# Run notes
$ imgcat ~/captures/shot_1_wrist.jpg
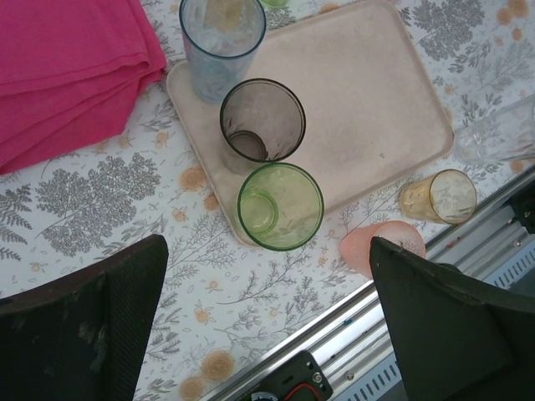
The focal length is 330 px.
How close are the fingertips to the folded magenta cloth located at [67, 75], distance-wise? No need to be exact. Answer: 36 centimetres
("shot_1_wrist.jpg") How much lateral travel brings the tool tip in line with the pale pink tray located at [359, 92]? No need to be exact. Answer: 14 centimetres to the right
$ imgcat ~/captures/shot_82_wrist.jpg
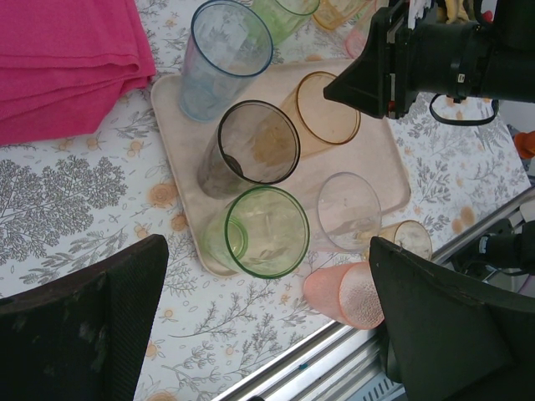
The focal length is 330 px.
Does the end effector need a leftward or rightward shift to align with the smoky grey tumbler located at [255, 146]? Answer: Left
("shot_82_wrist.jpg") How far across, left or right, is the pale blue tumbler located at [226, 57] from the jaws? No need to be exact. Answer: 5 centimetres to the left
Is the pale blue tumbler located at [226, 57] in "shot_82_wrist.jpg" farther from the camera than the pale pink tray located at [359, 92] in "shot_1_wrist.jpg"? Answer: No
